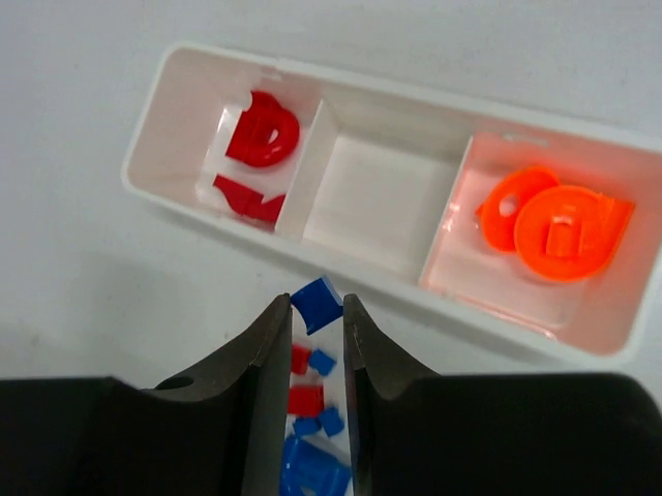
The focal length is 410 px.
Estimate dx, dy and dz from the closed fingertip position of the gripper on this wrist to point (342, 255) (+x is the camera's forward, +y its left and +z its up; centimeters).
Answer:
(11.1, -1.1, 1.6)

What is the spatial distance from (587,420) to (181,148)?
0.29 meters

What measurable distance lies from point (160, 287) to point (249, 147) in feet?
0.42

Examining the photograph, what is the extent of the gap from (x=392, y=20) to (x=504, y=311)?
201mm

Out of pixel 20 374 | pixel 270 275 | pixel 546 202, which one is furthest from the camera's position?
pixel 20 374

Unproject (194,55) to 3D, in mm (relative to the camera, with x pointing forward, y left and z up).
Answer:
(250, 85, 121)

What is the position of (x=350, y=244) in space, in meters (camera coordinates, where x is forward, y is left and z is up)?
(0.259, -0.011, 0.004)

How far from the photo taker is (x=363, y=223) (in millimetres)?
257

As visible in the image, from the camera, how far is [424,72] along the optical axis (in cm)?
26.0

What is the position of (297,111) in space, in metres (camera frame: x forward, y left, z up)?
(0.275, 0.024, 0.094)

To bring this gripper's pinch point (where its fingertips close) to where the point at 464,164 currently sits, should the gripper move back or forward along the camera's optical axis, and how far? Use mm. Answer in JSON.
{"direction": "forward", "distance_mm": 63}

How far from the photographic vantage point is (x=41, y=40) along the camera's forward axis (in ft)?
1.23

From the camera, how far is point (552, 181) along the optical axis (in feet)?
0.68

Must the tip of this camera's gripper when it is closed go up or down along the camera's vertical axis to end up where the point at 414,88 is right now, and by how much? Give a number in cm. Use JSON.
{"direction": "up", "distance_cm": 9.8}

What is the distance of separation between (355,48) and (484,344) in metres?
0.21

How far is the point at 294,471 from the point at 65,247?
10.27 inches

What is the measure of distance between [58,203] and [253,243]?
0.640 feet

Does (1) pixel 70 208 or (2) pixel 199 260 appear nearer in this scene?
(2) pixel 199 260

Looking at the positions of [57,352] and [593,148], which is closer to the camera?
[593,148]

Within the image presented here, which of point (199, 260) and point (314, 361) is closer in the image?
point (314, 361)

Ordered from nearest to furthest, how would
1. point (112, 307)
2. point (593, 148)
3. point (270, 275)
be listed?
1. point (593, 148)
2. point (270, 275)
3. point (112, 307)

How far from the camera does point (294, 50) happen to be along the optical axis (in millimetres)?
291

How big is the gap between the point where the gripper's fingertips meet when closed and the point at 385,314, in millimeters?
112

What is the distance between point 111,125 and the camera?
338mm

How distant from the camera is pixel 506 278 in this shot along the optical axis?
0.750 feet

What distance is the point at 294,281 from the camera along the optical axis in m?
0.27

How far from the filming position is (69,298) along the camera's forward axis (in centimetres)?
33.3
